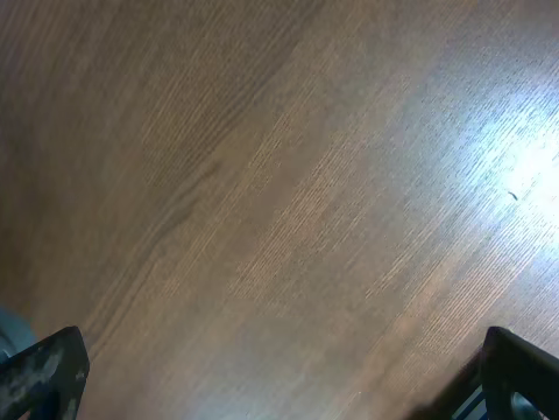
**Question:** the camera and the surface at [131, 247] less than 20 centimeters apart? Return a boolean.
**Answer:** false

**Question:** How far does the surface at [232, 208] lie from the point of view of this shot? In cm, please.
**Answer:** 33.9 centimeters

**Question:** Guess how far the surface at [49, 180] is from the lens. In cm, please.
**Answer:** 33.6 centimeters

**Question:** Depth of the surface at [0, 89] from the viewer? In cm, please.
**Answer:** 31.9 centimeters

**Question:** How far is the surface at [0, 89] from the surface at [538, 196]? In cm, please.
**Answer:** 47.4 centimeters

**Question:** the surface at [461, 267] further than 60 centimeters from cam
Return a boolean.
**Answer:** false

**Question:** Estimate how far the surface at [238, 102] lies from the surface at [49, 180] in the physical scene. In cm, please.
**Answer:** 18.2 centimeters

